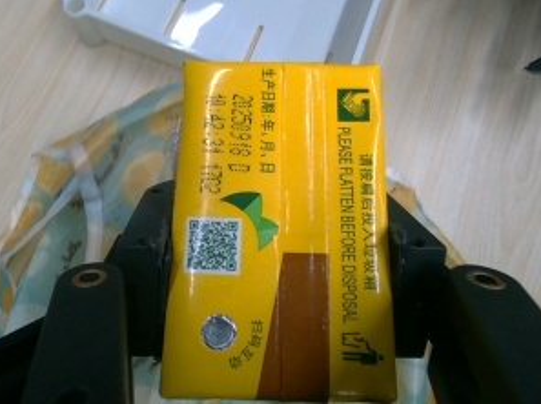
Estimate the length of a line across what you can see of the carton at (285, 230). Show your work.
True size ≈ 4.2 cm
Edges: (173, 228), (386, 233)
Apparent size = sqrt((386 - 173)^2 + (233 - 228)^2) = 213 px
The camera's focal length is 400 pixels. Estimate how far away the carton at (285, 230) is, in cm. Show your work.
Depth = focal length * true size / apparent size = 400 * 4.2 / 213 = 7.9 cm
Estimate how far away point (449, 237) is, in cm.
26.1
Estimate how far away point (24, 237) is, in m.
0.205
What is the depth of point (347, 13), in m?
0.295
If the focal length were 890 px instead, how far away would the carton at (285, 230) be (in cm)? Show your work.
Depth = focal length * true size / apparent size = 890 * 4.2 / 213 = 17.5 cm
